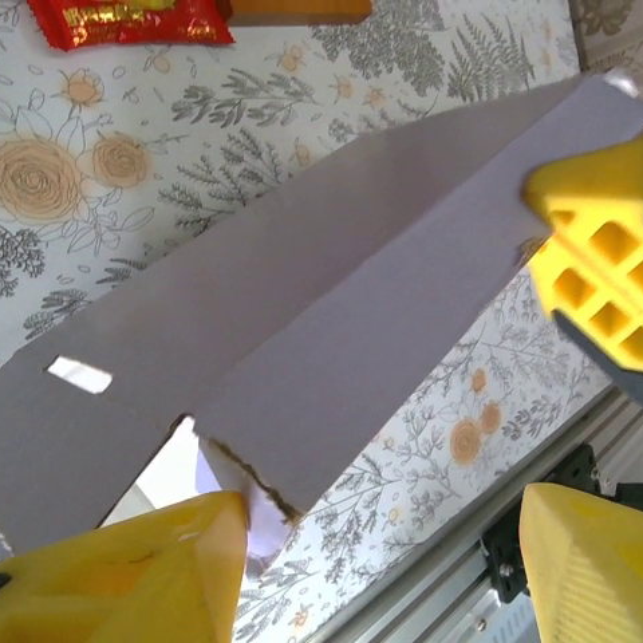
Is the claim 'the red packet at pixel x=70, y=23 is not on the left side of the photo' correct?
no
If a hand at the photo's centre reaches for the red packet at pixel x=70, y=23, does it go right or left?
left
